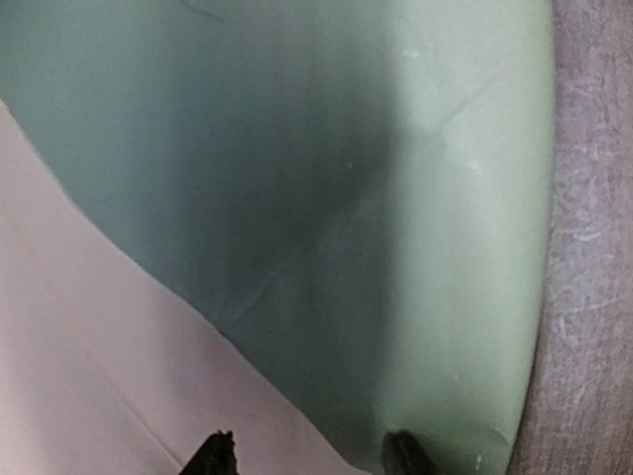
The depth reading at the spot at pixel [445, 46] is 7.5 centimetres.
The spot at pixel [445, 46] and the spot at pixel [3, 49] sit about 12.7 centimetres from each other.
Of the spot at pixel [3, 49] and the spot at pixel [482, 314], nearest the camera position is the spot at pixel [482, 314].
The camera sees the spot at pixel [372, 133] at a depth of 8.2 centimetres.
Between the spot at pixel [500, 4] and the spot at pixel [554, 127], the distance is 2.5 centimetres.
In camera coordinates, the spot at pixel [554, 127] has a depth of 7.3 centimetres.
